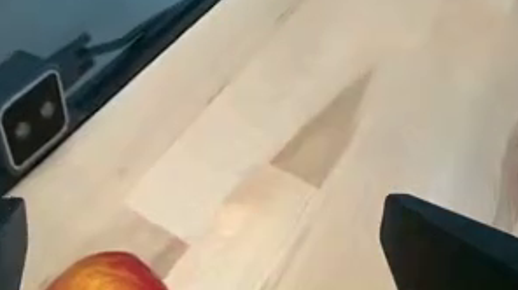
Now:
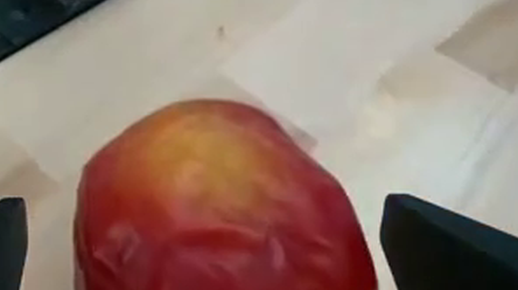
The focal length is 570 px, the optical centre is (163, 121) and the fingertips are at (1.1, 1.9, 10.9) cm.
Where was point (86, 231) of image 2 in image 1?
out of view
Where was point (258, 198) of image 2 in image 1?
out of view
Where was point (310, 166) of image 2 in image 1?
[154, 289]
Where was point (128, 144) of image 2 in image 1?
[56, 288]
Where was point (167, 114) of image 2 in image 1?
[75, 269]
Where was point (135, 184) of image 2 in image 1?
out of view
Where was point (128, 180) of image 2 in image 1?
out of view
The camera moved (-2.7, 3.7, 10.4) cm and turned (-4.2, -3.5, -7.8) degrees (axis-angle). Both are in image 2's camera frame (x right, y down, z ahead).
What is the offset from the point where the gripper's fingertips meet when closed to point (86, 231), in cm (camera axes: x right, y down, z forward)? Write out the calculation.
In image 1: out of view, so can't triangulate
Depth by eye ~ 10.2 cm
Right of the camera = (x - centre x) * depth / focal length = (86 - 163) * 10.2 / 570 = -1.4 cm
Down from the camera = (y - centre y) * depth / focal length = (231 - 121) * 10.2 / 570 = 2.0 cm
Offset = (right, down, depth) - fingertips = (-1.4, 2.0, 10.2) - (1.1, 1.9, 10.9) = (-2.5, 0.1, -0.7) cm
Would the fingertips close on that exact spot? maybe
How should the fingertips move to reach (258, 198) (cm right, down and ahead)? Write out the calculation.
In image 1: out of view, so can't triangulate
Depth by eye ~ 9.9 cm
Right of the camera = (x - centre x) * depth / focal length = (258 - 163) * 9.9 / 570 = 1.6 cm
Down from the camera = (y - centre y) * depth / focal length = (198 - 121) * 9.9 / 570 = 1.3 cm
Offset = (right, down, depth) - fingertips = (1.6, 1.3, 9.9) - (1.1, 1.9, 10.9) = (0.5, -0.6, -1.0) cm
Would the fingertips close on that exact spot? yes
